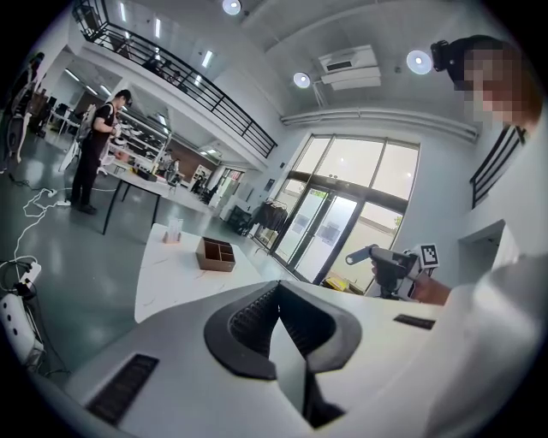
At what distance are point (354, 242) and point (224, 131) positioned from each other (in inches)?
186.47

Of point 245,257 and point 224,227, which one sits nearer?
point 245,257

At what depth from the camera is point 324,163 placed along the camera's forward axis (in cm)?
378.1

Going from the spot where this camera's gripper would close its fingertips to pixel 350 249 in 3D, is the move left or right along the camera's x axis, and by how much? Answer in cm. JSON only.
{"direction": "right", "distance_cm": 166.6}

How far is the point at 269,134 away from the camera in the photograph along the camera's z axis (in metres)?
4.700

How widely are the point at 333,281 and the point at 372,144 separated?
12.599 feet

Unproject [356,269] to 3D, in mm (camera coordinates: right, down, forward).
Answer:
(1722, 1086, 2383)

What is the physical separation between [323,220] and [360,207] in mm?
969

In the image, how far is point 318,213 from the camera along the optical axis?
3.347m

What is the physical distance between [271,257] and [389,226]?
3063 mm

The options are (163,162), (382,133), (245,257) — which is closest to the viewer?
(245,257)

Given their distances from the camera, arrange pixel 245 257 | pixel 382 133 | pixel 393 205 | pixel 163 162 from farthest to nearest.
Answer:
pixel 163 162, pixel 382 133, pixel 393 205, pixel 245 257

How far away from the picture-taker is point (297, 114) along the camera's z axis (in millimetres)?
4210

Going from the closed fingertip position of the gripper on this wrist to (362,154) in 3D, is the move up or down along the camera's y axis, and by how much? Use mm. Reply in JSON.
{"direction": "up", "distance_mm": 1862}

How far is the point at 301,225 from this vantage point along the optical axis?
3554 mm

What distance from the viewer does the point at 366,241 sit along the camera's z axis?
2.462 m

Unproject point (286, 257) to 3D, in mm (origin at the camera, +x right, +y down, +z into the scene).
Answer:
(308, 1093, 3516)

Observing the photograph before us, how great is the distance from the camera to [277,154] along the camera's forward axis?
4769mm

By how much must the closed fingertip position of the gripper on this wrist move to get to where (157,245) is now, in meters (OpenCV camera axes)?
(-0.621, 0.092, 0.418)

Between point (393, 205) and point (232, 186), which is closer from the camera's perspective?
point (393, 205)

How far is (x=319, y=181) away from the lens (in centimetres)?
357.5

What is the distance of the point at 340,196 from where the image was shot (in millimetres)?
3113

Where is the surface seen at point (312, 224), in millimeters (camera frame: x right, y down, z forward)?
(994, 173, 3343)

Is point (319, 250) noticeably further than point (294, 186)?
No

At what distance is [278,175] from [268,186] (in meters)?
0.505

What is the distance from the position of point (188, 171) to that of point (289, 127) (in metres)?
5.369

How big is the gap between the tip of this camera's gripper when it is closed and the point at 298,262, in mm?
3377
